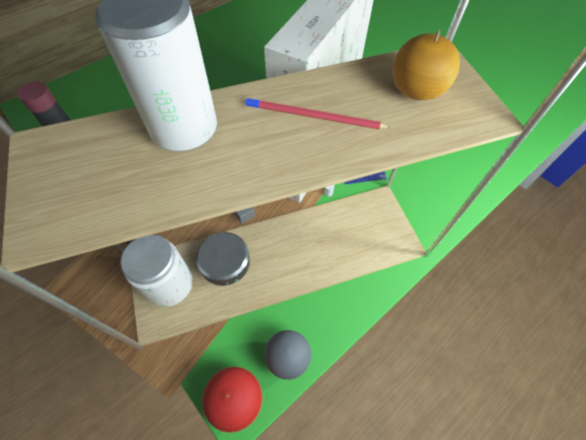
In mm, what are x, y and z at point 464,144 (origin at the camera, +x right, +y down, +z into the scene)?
(168, -74, 355)

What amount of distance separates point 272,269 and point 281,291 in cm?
4.3

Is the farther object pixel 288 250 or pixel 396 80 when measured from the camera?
pixel 288 250

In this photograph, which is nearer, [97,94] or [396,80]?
[396,80]

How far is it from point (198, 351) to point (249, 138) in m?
0.35

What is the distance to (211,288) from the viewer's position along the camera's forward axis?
0.59m

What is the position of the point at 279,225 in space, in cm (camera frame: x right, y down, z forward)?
(-2.4, 0.9, 65.4)

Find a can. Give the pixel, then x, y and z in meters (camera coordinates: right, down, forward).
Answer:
(161, 68), at (-0.096, -0.111, 0.265)

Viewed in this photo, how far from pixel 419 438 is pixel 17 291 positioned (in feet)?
5.12

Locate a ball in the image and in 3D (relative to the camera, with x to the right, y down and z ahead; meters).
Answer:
(287, 355), at (-0.007, 0.181, 0.487)

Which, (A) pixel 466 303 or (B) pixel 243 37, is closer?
(B) pixel 243 37

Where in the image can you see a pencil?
(315, 114)

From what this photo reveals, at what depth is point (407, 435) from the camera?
1.19m

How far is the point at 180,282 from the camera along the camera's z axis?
0.54 m

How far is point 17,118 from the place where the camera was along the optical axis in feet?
2.57

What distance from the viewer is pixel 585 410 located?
48.31 inches

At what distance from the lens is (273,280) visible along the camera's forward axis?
0.60 metres

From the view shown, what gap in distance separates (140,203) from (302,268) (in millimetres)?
345

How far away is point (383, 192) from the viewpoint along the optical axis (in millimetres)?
692

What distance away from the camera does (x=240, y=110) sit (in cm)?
37.5
